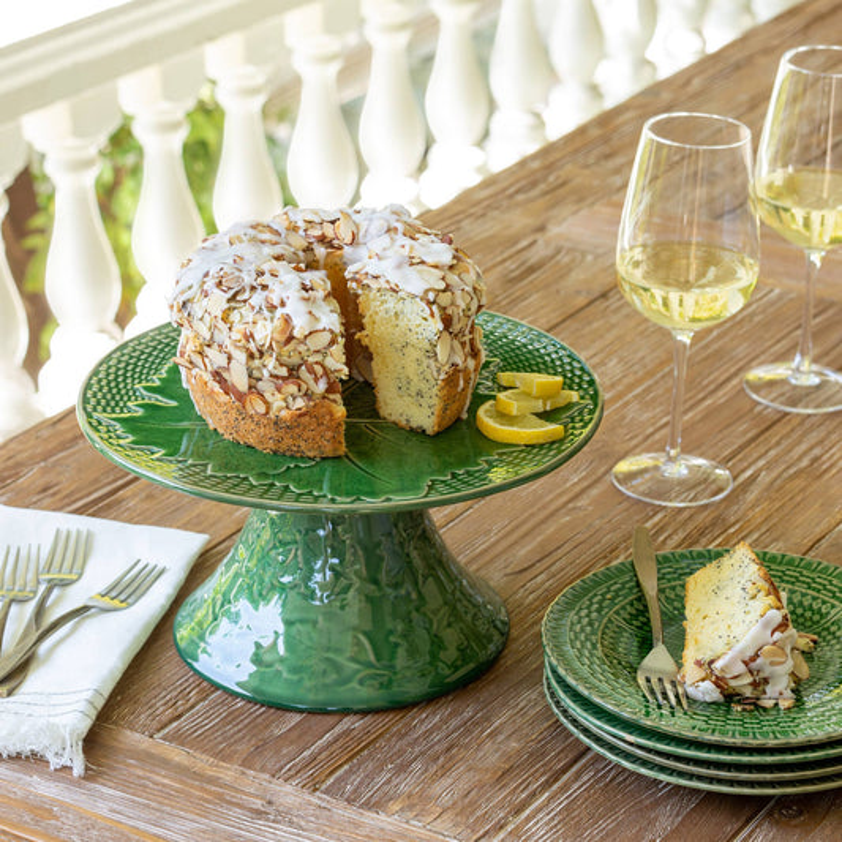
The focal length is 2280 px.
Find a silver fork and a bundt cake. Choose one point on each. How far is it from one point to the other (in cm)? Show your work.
Silver fork: pixel (657, 656), depth ~ 128.5 cm
Bundt cake: pixel (326, 324), depth ~ 128.1 cm
Offset across the image ~ 26.4 cm
Depth offset = 128.5 - 128.1 = 0.4 cm
Straight-line distance = sqrt(offset across the image**2 + depth offset**2) = sqrt(26.4**2 + 0.4**2) = 26.4 cm
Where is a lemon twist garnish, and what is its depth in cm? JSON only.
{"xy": [515, 427], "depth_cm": 130.9}
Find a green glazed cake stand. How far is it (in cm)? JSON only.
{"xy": [334, 531], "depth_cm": 131.7}
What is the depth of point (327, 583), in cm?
132.1
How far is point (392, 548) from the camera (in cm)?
132.5
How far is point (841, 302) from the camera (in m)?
1.862
